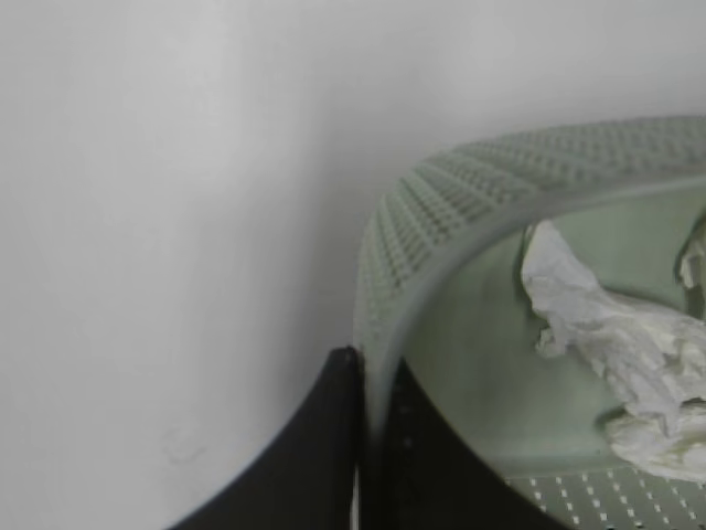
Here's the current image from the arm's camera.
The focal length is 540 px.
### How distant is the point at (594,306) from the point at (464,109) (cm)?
Roughly 9cm in a straight line.

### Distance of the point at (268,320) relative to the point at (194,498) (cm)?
About 10cm, straight-line.

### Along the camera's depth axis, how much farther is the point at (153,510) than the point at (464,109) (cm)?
Roughly 5cm farther from the camera.

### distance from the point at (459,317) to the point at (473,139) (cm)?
My estimate is 7cm.

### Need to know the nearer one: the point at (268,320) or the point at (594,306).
The point at (594,306) is closer.

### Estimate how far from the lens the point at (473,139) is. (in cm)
Depth: 23cm.

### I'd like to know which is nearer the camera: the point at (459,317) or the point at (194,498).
The point at (459,317), by the look of it.

